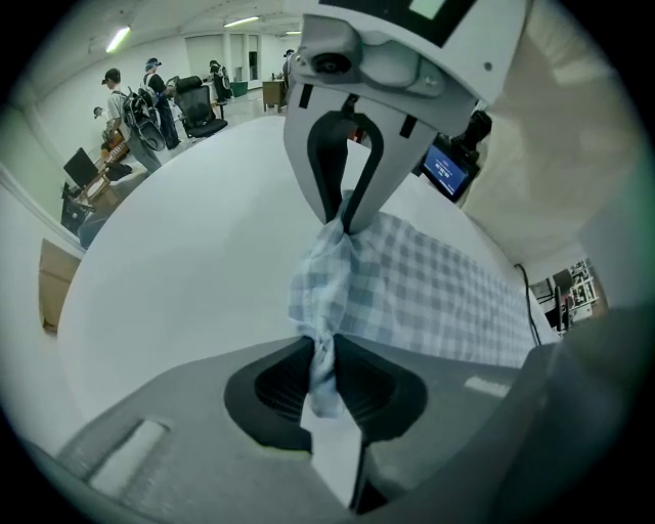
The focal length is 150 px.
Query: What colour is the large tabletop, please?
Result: The tabletop is white.
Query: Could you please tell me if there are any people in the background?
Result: Yes, there are people in the background.
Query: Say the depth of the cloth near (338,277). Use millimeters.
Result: 121 mm.
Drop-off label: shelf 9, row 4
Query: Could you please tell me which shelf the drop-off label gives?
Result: Shelf 9
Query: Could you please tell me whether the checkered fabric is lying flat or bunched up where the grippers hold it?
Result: Bunched up
